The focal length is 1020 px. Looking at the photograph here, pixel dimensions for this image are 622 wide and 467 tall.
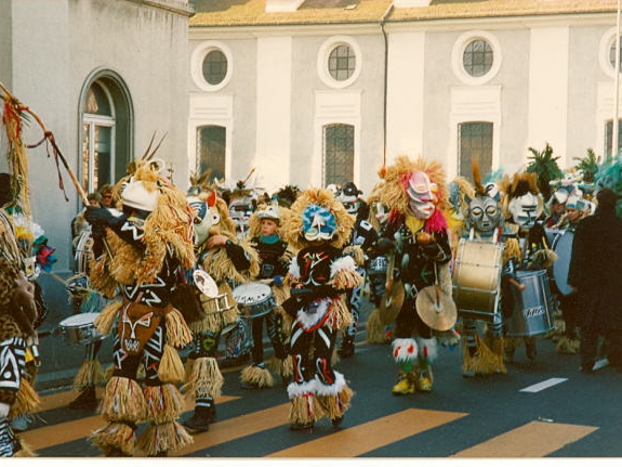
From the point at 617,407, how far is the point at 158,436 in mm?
4154

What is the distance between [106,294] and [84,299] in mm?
2132

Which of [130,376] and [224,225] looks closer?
[130,376]

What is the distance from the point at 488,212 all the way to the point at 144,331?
491 centimetres

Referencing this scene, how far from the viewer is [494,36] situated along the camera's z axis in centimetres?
2809

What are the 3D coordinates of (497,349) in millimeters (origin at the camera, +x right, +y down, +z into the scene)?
(1922, 1195, 10492)

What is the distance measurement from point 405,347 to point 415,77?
1981cm

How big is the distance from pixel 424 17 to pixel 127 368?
22674 mm

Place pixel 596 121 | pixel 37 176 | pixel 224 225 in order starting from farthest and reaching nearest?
pixel 596 121, pixel 37 176, pixel 224 225

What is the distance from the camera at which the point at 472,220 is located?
1064 centimetres

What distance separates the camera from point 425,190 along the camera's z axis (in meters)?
9.28

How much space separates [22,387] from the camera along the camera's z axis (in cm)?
628

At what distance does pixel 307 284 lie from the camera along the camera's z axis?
805 centimetres

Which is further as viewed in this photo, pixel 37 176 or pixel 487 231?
pixel 37 176

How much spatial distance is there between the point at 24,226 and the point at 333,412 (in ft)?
8.89

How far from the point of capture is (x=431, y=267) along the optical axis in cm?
951

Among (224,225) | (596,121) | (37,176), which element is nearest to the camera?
(224,225)

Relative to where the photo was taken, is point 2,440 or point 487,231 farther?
point 487,231

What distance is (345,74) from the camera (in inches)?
1159

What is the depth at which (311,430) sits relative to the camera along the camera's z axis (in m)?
7.84

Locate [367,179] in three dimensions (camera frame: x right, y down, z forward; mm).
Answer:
(1604, -1542, 28978)

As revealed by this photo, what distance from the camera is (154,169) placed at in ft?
22.8

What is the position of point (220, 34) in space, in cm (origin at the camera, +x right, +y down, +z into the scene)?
(-263, -575, 2939)
